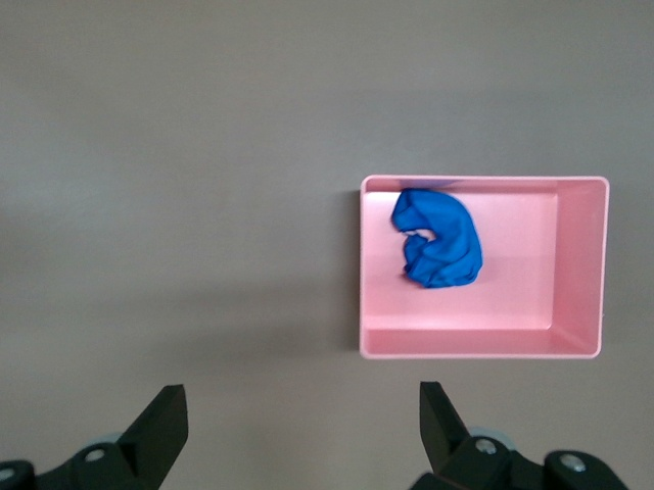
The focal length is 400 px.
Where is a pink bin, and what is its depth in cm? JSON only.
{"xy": [532, 305], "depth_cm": 62.6}
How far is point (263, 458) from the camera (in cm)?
65.3
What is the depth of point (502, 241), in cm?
61.9
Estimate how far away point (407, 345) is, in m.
0.57
